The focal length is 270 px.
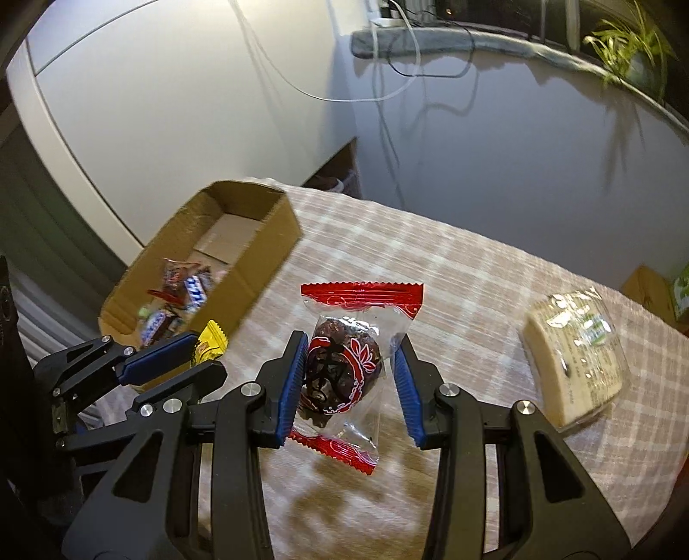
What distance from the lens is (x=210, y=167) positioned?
393 millimetres

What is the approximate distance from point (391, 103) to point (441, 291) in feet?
1.87

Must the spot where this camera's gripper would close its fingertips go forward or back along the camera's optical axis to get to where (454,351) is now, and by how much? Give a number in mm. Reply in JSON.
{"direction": "forward", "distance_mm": 76}

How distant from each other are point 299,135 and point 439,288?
484mm

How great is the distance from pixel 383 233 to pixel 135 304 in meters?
0.34

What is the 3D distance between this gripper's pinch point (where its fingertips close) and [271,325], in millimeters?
146

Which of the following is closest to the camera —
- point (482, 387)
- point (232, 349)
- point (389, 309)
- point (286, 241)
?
point (389, 309)

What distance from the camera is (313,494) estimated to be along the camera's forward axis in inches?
6.01

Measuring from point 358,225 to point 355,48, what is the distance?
51.4 cm

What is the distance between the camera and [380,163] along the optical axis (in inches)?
30.17

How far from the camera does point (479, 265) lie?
0.25 m

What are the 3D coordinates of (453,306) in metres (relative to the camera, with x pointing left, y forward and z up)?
(-0.099, 0.229, -0.031)

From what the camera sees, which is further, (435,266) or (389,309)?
(435,266)

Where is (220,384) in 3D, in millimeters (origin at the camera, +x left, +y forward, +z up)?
(67, 121, -59)

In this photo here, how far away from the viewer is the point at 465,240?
27.1 cm

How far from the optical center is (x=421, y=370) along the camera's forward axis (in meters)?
0.09

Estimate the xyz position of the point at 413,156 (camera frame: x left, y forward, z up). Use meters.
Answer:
(-0.189, 0.680, 0.326)

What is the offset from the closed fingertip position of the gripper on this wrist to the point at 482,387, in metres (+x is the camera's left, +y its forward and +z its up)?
(-0.110, 0.052, -0.058)

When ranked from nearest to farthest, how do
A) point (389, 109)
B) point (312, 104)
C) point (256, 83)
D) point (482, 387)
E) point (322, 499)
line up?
point (322, 499), point (482, 387), point (256, 83), point (312, 104), point (389, 109)

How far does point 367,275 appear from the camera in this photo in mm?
267

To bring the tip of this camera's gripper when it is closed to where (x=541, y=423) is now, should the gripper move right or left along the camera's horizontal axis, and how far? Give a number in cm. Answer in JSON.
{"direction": "right", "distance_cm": 5.6}

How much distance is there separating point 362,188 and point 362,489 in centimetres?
87.4

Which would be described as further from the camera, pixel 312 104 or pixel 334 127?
pixel 334 127

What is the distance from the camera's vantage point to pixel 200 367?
0.11 m

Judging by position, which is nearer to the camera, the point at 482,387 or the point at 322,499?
the point at 322,499

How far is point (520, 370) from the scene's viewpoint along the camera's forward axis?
18.0 centimetres
